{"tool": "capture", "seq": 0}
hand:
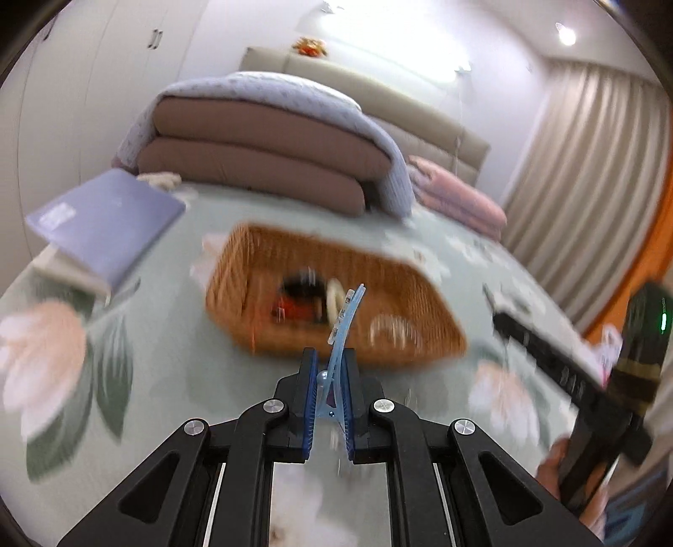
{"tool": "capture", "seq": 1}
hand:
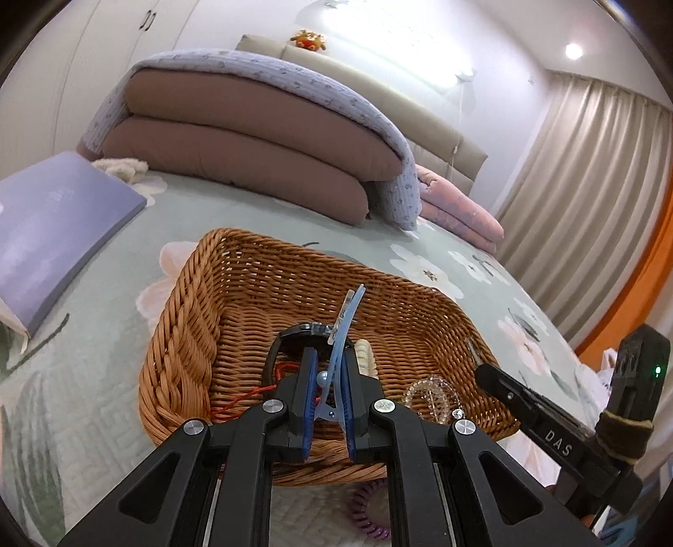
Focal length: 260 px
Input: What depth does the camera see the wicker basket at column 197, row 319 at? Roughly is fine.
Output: 14 centimeters
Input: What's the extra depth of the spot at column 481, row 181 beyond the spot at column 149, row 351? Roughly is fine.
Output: 171 centimeters
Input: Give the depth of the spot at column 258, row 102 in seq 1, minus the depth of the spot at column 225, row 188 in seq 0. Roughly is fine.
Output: -18 centimeters
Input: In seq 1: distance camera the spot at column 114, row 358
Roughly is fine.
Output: 13 centimeters
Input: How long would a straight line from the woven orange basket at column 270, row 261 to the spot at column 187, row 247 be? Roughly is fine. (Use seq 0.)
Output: 13 centimeters
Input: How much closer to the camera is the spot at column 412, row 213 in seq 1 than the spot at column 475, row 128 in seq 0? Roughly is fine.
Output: 93 centimeters
